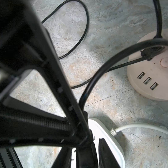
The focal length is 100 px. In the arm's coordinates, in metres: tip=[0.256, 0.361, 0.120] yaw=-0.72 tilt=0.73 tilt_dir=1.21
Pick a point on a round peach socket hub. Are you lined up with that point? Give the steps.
Round peach socket hub: at (167, 71)
Going straight down, the gripper lands at: (83, 144)
Offset right in the picture ≈ 0.109 m
Offset up in the picture ≈ 0.084 m
Picture right, in the arm's axes = (cos(yaw), sin(yaw)) = (cos(-0.72), sin(-0.72)) = (0.752, -0.659)
Picture up, in the arm's axes = (-sin(yaw), cos(yaw)) = (0.659, 0.752)
Move = offset right × picture right + offset up × picture up = 0.109 × (0.752, -0.659) + 0.084 × (0.659, 0.752) = (0.137, -0.009) m
Target = tip + move = (0.256, 0.361) + (0.137, -0.009) = (0.393, 0.352) m
Length of the move = √(0.137² + (-0.009)²) = 0.137 m
Lined up (within 0.02 m)? 0.137 ≥ 0.02, so no
